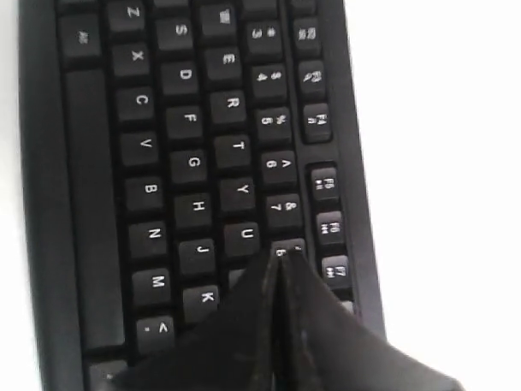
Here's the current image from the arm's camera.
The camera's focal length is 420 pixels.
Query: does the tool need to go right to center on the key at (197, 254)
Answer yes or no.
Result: No.
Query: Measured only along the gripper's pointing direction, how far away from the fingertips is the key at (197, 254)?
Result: Something like 4.9 centimeters.
